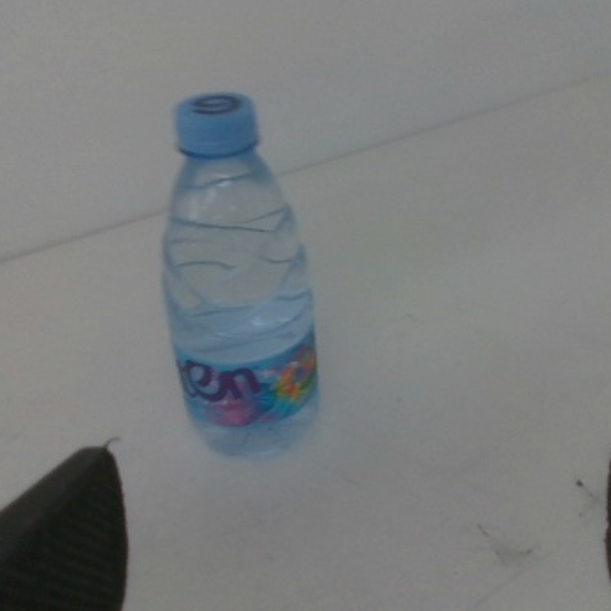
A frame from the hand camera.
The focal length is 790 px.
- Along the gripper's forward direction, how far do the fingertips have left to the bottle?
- approximately 20.0 cm
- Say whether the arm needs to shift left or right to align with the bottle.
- left
